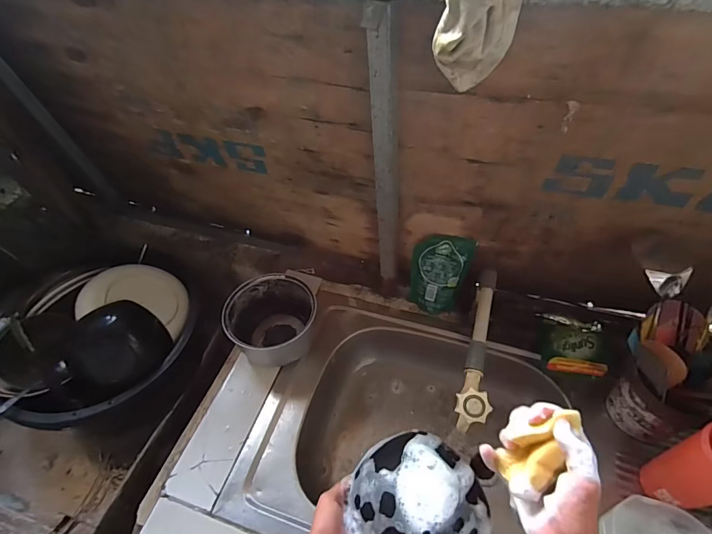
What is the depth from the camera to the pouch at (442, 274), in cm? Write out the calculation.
Edges: (439, 234), (439, 313)
True span across the line of sight ≈ 16.7 cm
Span in the image = 313 − 234 = 79 px
Focal length ≈ 390 px
Distance from the camera = focal length × true span / span in the image = 390 × 16.7 / 79 = 82.4 cm
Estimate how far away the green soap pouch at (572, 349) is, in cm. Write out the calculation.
Edges: (540, 352), (607, 352)
True span across the line of sight ≈ 12.9 cm
Span in the image = 607 − 540 = 67 px
Distance from the camera = focal length × true span / span in the image = 390 × 12.9 / 67 = 75.1 cm
